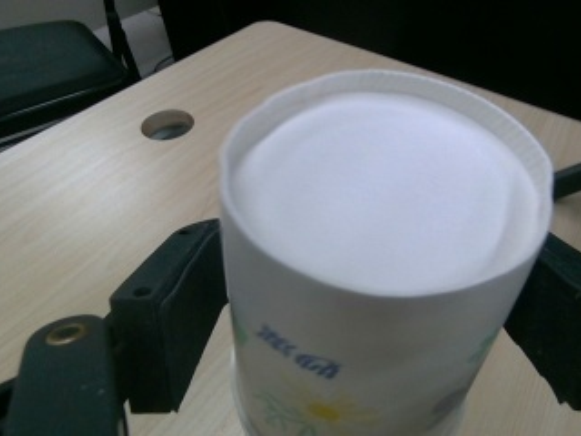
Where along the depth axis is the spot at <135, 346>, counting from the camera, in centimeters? Approximately 7.1 centimeters.
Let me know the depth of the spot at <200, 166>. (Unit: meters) Roughly 0.344 meters from the viewpoint.
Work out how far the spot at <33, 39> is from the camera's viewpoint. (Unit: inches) 39.3 inches or so.
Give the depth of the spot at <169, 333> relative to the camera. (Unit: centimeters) Roughly 7.3 centimeters.
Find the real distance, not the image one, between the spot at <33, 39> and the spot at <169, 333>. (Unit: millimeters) approx 1194 millimeters
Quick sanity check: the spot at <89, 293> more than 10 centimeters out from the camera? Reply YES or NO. YES.
